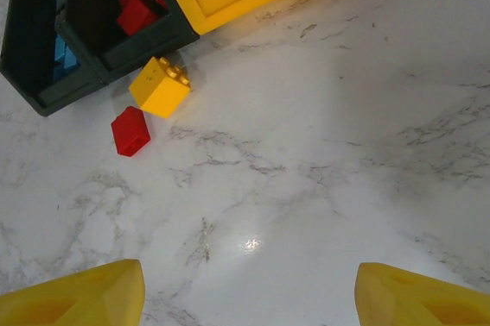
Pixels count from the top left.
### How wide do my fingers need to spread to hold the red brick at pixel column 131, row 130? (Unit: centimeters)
3.6

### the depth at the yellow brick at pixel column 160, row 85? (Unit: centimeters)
28.8

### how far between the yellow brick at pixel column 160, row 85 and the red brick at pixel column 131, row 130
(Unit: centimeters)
6.0

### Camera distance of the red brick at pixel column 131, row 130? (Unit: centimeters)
32.0

